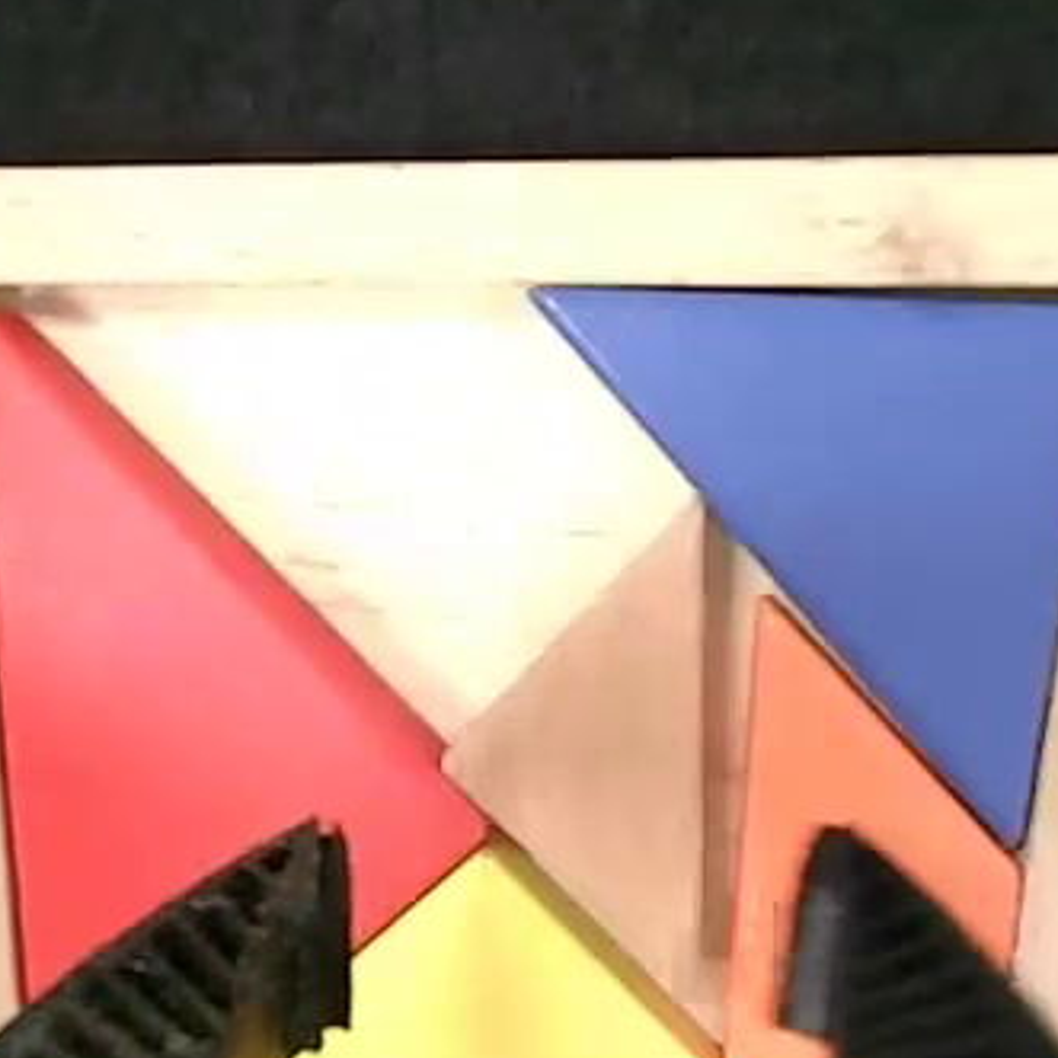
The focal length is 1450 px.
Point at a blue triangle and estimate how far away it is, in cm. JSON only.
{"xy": [890, 449], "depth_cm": 12.6}
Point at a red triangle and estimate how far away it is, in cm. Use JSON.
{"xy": [186, 711], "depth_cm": 14.2}
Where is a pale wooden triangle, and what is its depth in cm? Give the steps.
Pixel: (583, 759)
Opposite edges: (459, 780), (702, 770)
Span in pixels = sqrt((702 - 459)^2 + (780 - 770)^2) = 243 px
Actual span ≈ 2.3 cm
Distance = focal length * actual span / span in pixels = 1450 * 2.3 / 243 = 13.7 cm
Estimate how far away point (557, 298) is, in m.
0.127
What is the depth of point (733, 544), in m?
0.130
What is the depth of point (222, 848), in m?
0.146
